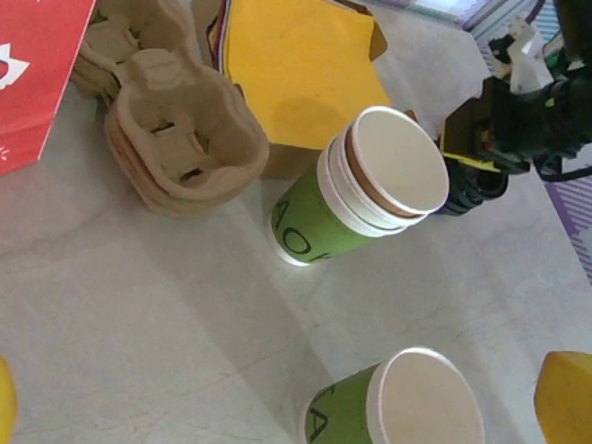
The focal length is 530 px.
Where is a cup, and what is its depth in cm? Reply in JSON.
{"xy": [398, 424], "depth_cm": 37.7}
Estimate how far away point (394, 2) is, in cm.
81.1
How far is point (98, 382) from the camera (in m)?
0.340
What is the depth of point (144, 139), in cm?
36.1
